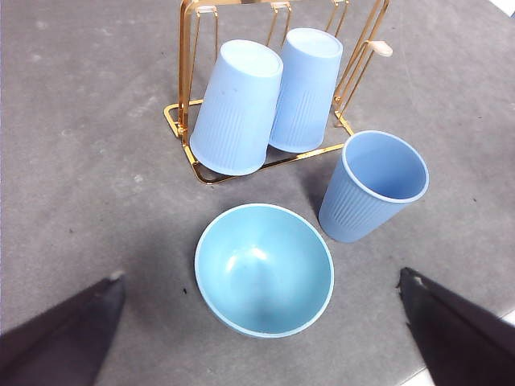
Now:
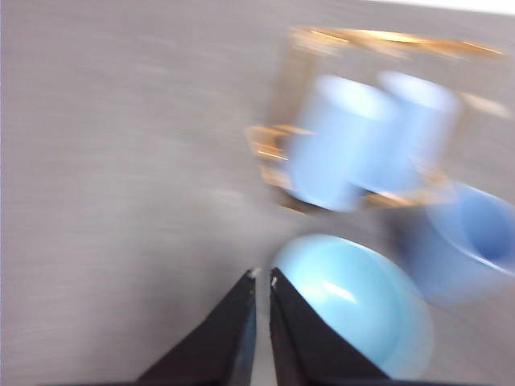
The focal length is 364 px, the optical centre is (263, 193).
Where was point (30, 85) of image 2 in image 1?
out of view
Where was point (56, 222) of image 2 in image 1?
out of view
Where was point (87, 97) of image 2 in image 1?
out of view
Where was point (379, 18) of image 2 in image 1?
out of view
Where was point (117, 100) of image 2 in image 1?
out of view
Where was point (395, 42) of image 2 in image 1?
out of view
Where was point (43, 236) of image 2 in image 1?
out of view
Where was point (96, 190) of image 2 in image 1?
out of view
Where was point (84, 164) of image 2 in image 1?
out of view
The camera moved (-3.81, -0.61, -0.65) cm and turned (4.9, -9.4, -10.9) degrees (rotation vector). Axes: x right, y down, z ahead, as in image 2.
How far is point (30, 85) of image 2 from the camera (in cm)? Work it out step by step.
Same point in image 1: out of view, so can't triangulate
Depth by eye ≈ 46.5 cm
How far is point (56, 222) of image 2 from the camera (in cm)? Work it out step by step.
Same point in image 1: out of view, so can't triangulate
Depth by eye ≈ 36.2 cm
